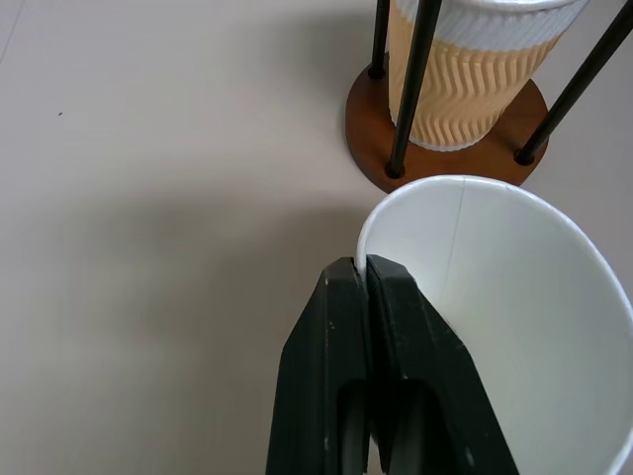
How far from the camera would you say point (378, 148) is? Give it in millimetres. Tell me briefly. From the lens, point (378, 148) is about 202 millimetres away.
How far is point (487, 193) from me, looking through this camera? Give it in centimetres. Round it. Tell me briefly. Along the camera's viewing axis, point (487, 193) is 11 centimetres out.
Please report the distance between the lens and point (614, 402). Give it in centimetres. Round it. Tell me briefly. In camera coordinates, point (614, 402) has a depth of 9 centimetres.
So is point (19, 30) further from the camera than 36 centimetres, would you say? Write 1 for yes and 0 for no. 0
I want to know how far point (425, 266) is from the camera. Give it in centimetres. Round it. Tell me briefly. Along the camera's viewing axis, point (425, 266) is 14 centimetres out.
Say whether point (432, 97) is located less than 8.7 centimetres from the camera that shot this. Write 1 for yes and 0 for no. 0
